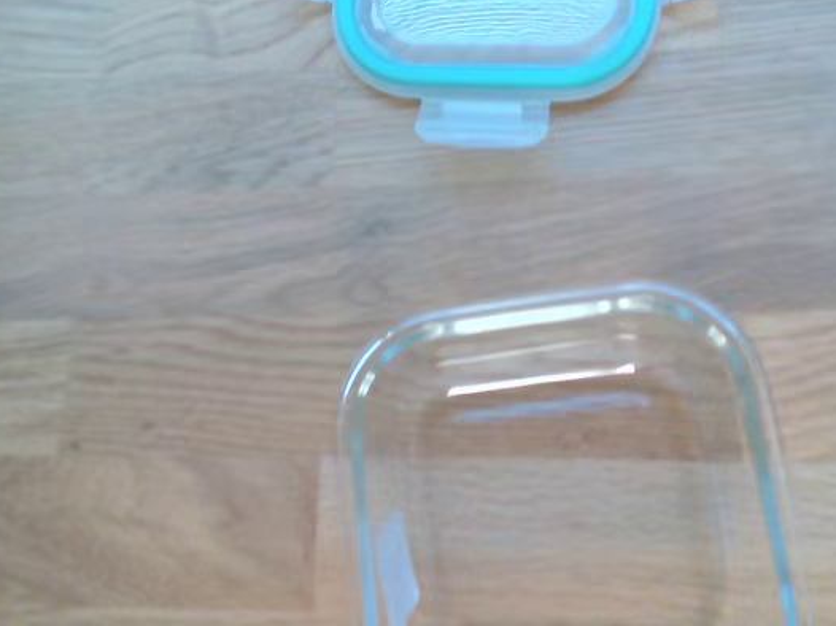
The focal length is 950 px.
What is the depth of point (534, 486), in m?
0.329
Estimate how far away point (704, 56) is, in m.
0.365
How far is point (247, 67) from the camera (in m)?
0.392
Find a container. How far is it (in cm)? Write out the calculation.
Pixel: (563, 459)
Edge pixels: (342, 455), (779, 455)
Size in the image = 779 - 342 = 437 px
True size ~ 14.9 cm
Distance = focal length * true size / size in the image = 950 * 14.9 / 437 = 32.4 cm
